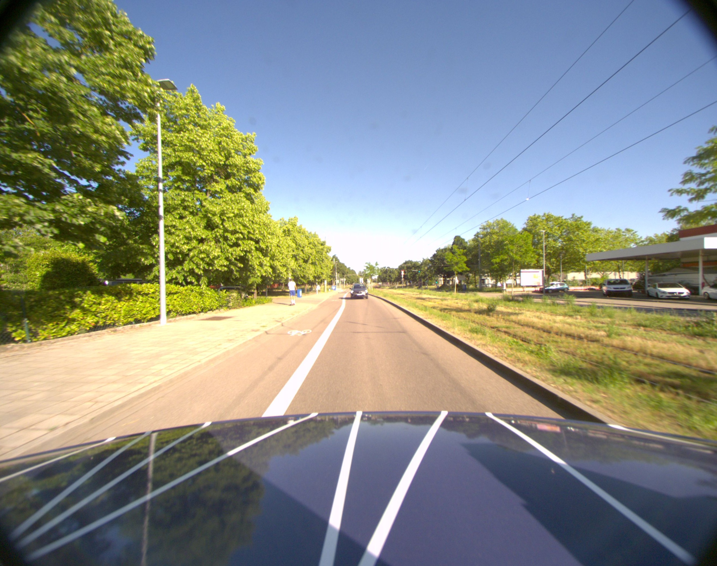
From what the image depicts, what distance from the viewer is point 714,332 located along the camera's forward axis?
6.81m

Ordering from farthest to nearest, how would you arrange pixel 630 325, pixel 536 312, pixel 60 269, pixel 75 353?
pixel 60 269, pixel 536 312, pixel 630 325, pixel 75 353

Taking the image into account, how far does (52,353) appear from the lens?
5.75 meters

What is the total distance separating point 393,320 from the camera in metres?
10.5

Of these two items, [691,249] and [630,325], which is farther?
[691,249]

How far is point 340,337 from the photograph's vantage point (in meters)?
8.04

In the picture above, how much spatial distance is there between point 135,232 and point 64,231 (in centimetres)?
636

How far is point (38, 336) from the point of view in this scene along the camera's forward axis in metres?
5.87

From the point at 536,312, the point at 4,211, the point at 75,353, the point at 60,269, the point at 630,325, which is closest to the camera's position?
the point at 4,211

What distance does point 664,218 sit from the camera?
8320 mm

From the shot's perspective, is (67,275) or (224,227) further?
(67,275)

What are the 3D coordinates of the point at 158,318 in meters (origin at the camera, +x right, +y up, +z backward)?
(-7.31, -1.19, -9.16)

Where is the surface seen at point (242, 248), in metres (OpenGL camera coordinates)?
(-5.66, 1.80, -12.10)

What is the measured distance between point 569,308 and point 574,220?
3943 cm

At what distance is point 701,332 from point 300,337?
11563 millimetres

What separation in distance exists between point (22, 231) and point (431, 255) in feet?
261

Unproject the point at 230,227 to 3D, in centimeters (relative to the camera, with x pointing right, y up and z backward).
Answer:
(-588, 265, -1145)

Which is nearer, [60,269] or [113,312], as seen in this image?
[113,312]

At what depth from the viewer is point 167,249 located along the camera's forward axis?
950cm

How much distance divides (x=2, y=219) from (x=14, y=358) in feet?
11.3

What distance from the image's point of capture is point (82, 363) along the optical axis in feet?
16.7

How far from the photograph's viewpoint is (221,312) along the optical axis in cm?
1329

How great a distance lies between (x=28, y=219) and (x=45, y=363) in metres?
2.99
